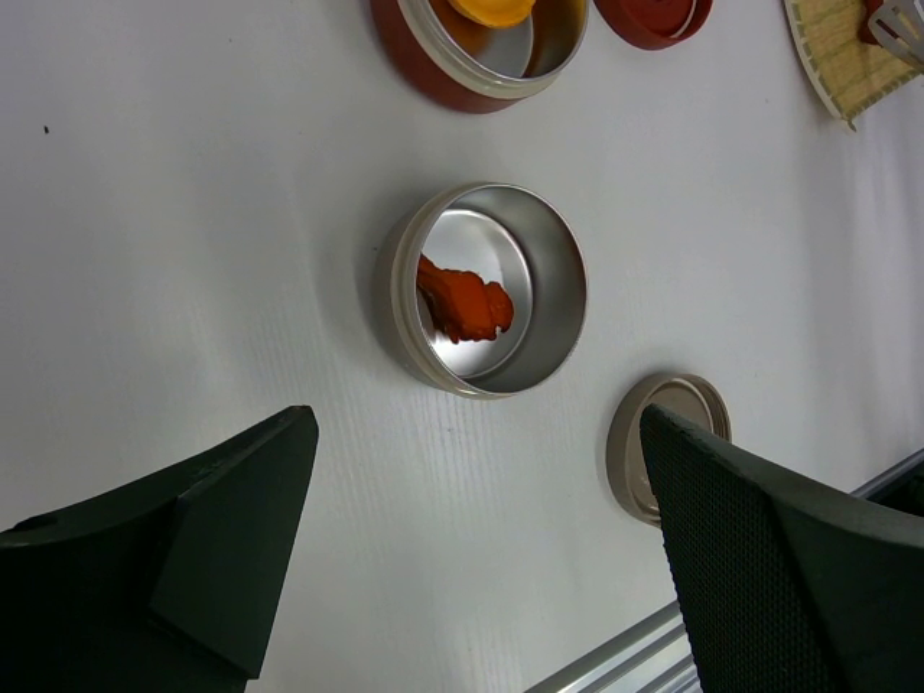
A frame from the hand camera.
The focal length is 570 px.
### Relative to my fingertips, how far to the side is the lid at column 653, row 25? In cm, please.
Best guess: 12.8 centimetres right.

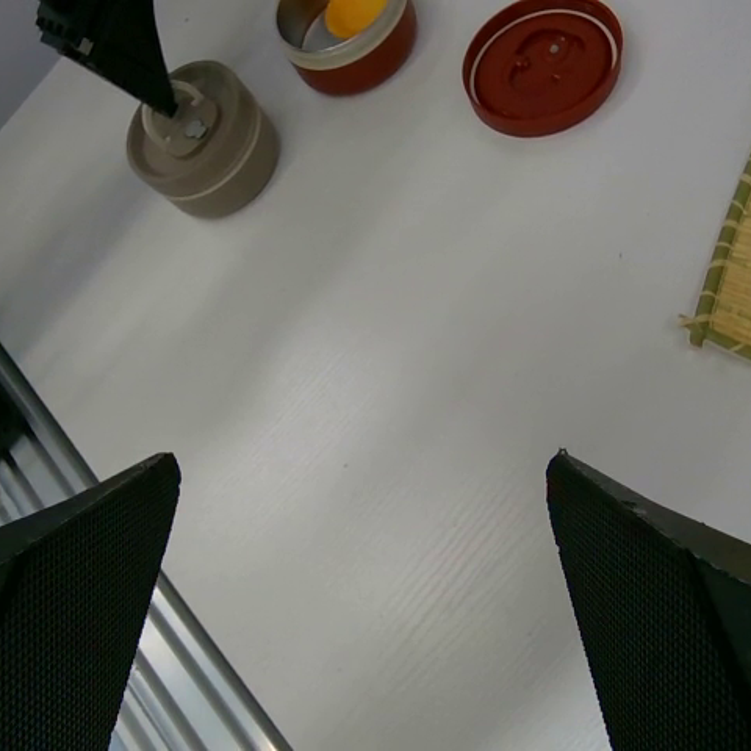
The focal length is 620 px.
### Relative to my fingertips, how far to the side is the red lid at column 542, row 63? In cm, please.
Best guess: 13.5 centimetres right.

